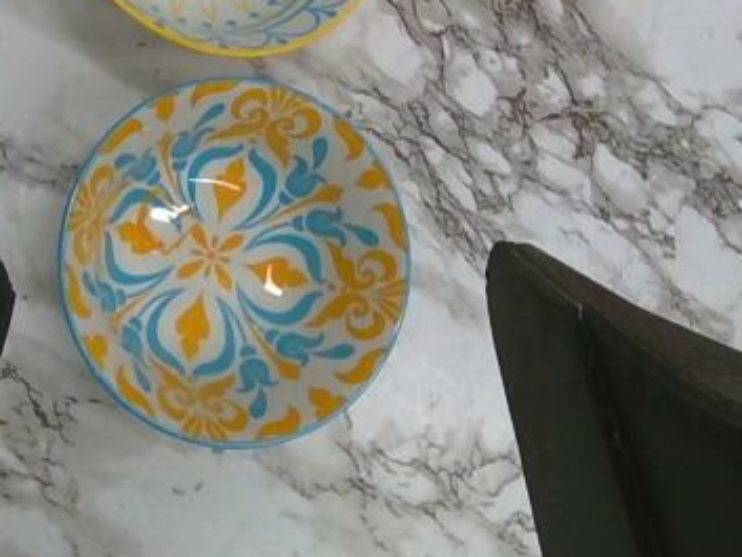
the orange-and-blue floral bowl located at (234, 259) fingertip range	168 millimetres
